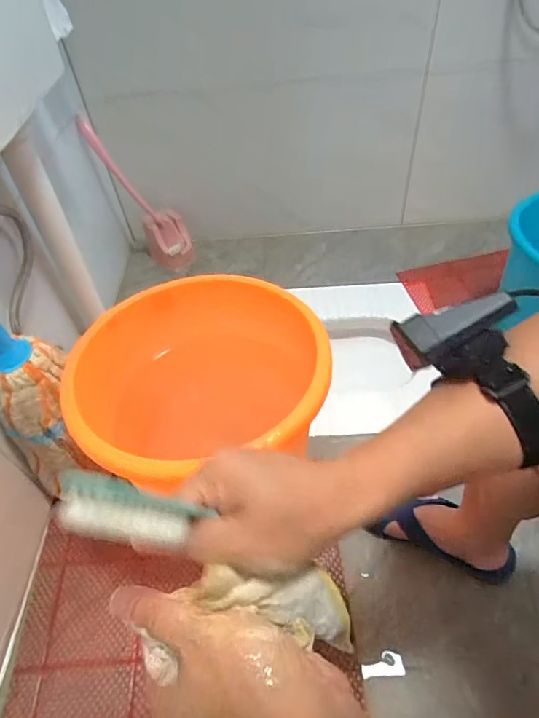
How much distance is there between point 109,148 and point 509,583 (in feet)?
4.41

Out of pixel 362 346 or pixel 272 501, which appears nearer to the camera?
pixel 272 501

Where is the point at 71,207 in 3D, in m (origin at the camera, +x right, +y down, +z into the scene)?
(-0.487, -0.372, 1.098)

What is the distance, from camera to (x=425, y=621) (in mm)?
668

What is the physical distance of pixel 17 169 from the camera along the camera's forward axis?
69.7 cm

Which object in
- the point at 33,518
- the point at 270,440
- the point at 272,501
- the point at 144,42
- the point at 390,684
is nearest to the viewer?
the point at 272,501

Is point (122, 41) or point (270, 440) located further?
point (122, 41)

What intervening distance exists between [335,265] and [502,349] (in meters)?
0.99

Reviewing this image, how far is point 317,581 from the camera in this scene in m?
0.27

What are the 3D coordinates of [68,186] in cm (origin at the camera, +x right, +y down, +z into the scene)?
(-47.5, -40.7, 105.7)

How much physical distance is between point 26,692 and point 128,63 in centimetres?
126.0

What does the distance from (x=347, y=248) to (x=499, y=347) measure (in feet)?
4.07

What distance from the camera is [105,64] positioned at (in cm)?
106.6

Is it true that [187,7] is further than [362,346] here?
No

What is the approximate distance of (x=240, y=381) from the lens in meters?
0.89

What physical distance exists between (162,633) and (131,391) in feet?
2.02

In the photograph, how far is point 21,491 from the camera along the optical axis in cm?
71.3

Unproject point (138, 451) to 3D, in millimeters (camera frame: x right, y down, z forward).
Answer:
(-258, 182, 879)

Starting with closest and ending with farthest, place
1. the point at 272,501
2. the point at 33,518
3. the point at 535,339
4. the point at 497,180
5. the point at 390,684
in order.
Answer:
the point at 272,501 < the point at 535,339 < the point at 390,684 < the point at 33,518 < the point at 497,180

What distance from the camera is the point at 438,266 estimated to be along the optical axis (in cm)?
125.7

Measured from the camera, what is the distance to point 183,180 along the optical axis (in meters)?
1.35

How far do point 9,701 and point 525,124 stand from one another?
149.1 centimetres

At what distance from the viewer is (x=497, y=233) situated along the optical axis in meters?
1.32
